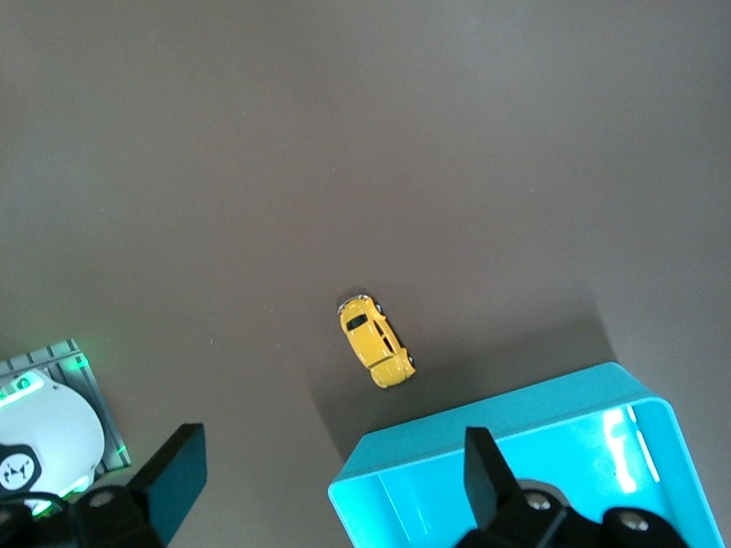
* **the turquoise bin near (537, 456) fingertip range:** 407 millimeters.
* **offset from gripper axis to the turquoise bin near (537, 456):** Right: 202 millimeters; down: 178 millimeters.
